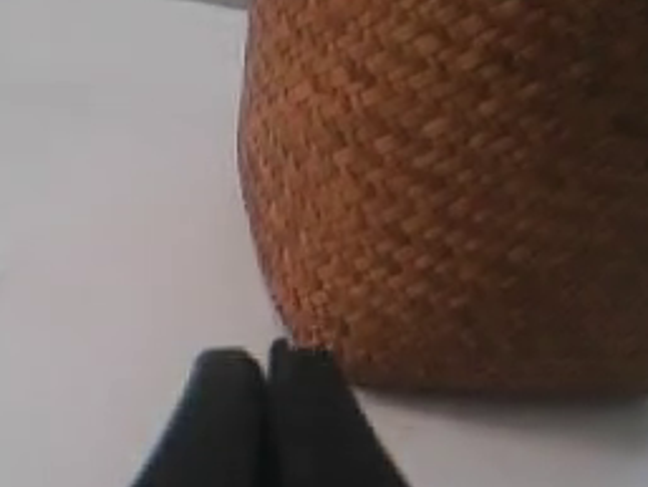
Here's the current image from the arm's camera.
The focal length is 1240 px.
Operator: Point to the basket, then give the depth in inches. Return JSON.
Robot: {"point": [558, 39], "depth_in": 13.8}
